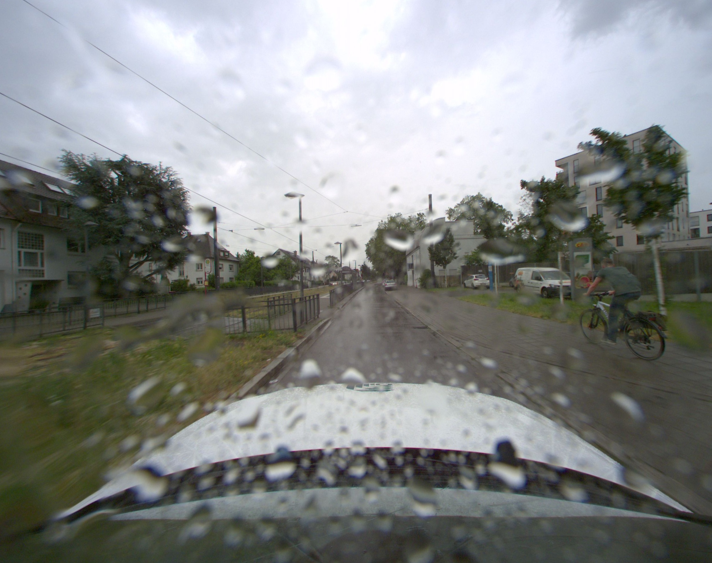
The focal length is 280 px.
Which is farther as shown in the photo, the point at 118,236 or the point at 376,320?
the point at 118,236

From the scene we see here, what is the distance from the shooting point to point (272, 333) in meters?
7.20

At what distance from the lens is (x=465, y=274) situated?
31.5 m

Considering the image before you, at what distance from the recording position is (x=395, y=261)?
219 feet

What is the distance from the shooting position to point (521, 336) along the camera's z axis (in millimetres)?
6640

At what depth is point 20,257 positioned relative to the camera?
819 inches

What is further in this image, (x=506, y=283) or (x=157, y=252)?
(x=506, y=283)

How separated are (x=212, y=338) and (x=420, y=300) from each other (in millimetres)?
12987

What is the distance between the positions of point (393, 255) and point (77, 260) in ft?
156

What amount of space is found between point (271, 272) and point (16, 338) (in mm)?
54396

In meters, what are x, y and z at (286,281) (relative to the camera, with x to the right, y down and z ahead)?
(-15.28, -0.09, 62.95)

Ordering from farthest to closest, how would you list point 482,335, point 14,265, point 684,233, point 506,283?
point 684,233, point 506,283, point 14,265, point 482,335

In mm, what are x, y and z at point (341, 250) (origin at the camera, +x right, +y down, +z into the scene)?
(-1133, -2652, 24203)

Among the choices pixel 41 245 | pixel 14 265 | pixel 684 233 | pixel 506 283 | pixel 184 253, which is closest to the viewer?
pixel 14 265

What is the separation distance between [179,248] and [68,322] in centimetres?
1511

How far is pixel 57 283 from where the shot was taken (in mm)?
22375

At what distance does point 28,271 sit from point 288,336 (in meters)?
26.6

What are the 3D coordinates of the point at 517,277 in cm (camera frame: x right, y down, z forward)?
(1107, -28, 1875)

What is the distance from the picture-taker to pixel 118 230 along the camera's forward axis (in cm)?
2240

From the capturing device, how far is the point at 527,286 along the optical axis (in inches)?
682

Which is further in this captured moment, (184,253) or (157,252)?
(184,253)

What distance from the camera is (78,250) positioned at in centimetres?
2489

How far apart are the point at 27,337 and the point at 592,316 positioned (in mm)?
15952
